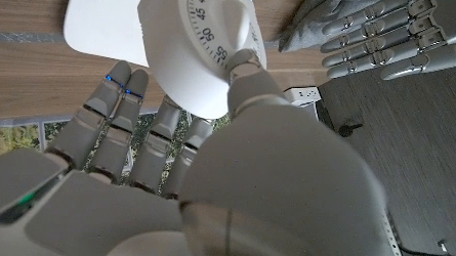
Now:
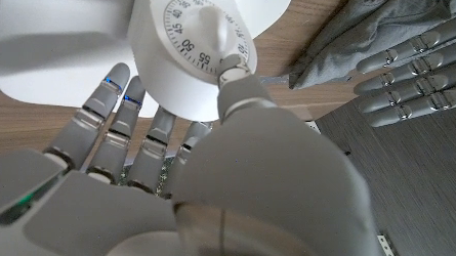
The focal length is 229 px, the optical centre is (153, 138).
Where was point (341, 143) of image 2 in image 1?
[355, 115]
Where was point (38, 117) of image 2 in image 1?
[81, 65]
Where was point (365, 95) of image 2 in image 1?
[328, 54]
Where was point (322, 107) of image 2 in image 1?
[321, 72]
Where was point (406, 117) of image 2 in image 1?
[353, 70]
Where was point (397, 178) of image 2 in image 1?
[405, 152]
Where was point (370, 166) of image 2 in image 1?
[380, 139]
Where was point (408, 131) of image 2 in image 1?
[425, 105]
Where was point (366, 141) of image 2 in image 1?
[380, 114]
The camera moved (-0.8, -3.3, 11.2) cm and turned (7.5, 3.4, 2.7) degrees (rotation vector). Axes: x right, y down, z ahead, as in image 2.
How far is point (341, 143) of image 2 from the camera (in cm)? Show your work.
In image 1: (355, 115)
Lens distortion: small
Without the rotation = (355, 115) rotated by (-7.5, -3.4, -2.7) degrees = (330, 137)
Parallax in x = 330 − 341 = -11 px
Pixels from centre = 330 − 153 = 177 px
Depth = (focal length × move right − pixels from centre × move ahead) / parallax = (229 × (-0.8) − 177 × 11.2) / (-11) = (-183.2 − 1982.4) / (-11) = -2165.6 / (-11) = 196.9 cm
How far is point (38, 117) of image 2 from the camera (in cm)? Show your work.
In image 1: (81, 65)
Lens distortion: small, but non-square pixels can throw off triangulation
Depth ≈ 28.9 cm
